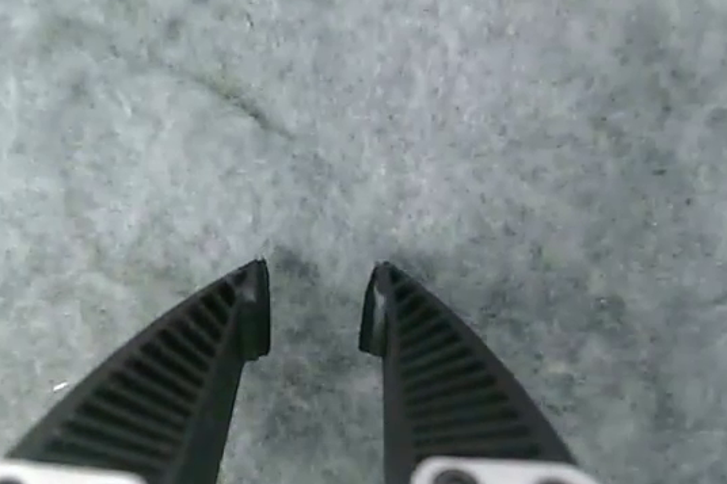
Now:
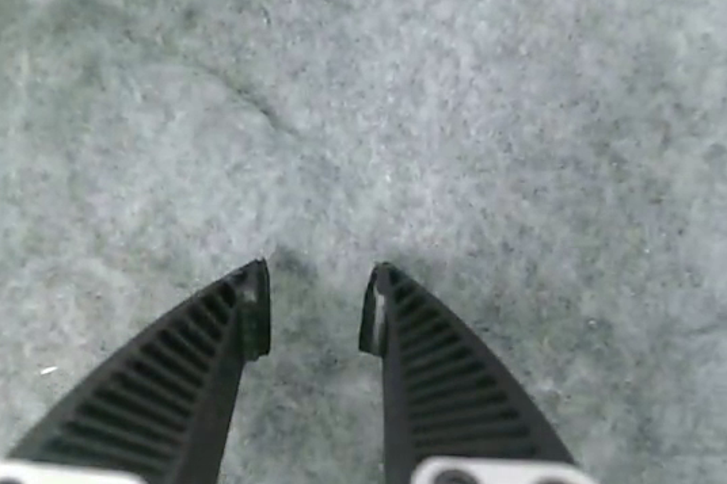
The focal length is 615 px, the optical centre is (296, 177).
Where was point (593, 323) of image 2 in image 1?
[604, 301]
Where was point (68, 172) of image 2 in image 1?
[64, 190]
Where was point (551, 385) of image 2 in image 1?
[564, 368]
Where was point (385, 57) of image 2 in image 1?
[371, 50]
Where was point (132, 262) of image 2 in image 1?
[132, 274]
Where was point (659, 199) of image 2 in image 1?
[663, 170]
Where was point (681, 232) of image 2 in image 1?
[689, 202]
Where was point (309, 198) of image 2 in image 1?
[305, 197]
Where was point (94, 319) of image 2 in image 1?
[100, 333]
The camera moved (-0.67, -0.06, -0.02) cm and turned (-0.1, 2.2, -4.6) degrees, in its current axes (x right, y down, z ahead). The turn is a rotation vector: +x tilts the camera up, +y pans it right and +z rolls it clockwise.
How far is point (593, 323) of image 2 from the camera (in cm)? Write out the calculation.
Match in image 1: (604, 301)
Lens distortion: small
With the camera's turn undone = (604, 301) rotated by (0.1, -2.2, 4.6) degrees = (564, 321)
Disparity in x = 564 - 593 = -29 px
Pixels from centre = 564 - 296 = 268 px
Depth = (focal length * move right - pixels from centre * move ahead) / disparity = (615 * (-0.67) - 268 * (-0.02)) / (-29) = (-412.05 - (-5.36)) / (-29) = -406.69 / (-29) = 14.0 cm
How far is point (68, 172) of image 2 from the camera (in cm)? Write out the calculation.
Match in image 1: (64, 190)
Lens distortion: small
With the camera's turn undone = (64, 190) rotated by (0.1, -2.2, 4.6) degrees = (36, 169)
Disparity in x = 36 - 68 = -32 px
Pixels from centre = 36 - 296 = -260 px
Depth = (focal length * move right - pixels from centre * move ahead) / disparity = (615 * (-0.67) - (-260) * (-0.02)) / (-32) = (-412.05 - 5.2) / (-32) = -417.25 / (-32) = 13.0 cm
